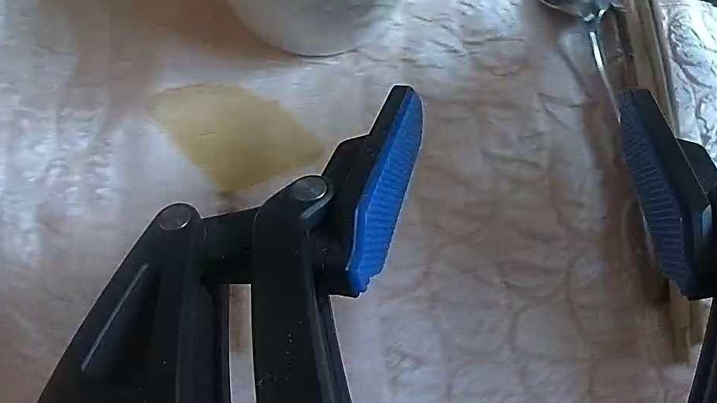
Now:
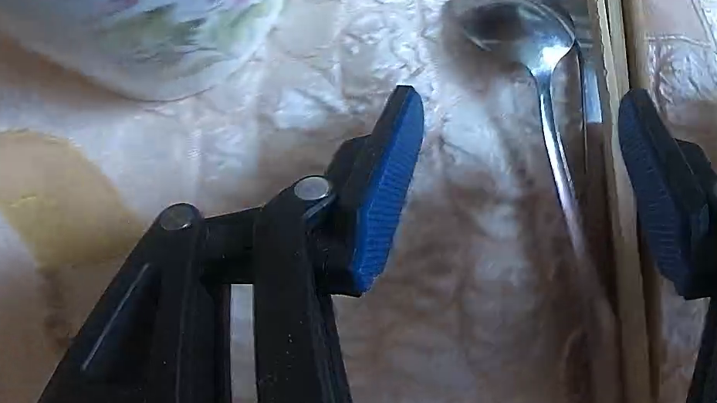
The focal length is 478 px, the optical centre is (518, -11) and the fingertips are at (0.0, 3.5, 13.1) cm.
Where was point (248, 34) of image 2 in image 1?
[390, 8]
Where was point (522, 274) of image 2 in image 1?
[591, 154]
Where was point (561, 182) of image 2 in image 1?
[611, 95]
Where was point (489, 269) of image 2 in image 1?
[569, 147]
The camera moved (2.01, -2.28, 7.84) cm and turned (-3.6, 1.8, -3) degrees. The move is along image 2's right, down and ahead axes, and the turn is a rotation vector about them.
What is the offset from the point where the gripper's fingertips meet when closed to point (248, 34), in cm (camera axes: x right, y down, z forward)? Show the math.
Match in image 1: (390, 8)
Lens distortion: too large to triangulate
Depth by eye ≈ 11.8 cm
Right of the camera ≈ -7.5 cm
Down from the camera ≈ 1.3 cm
Offset = (right, down, depth) - fingertips = (-7.5, 1.3, 11.8) - (0.0, 3.5, 13.1) = (-7.5, -2.2, -1.3) cm
Would the fingertips close on that exact spot? no
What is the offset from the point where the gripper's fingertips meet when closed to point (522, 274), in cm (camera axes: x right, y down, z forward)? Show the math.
Match in image 1: (591, 154)
Lens distortion: too large to triangulate
Depth by eye ≈ 12.1 cm
Right of the camera ≈ 0.1 cm
Down from the camera ≈ 8.3 cm
Offset = (right, down, depth) - fingertips = (0.1, 8.3, 12.1) - (0.0, 3.5, 13.1) = (0.1, 4.8, -1.0) cm
Would the fingertips close on that exact spot? no
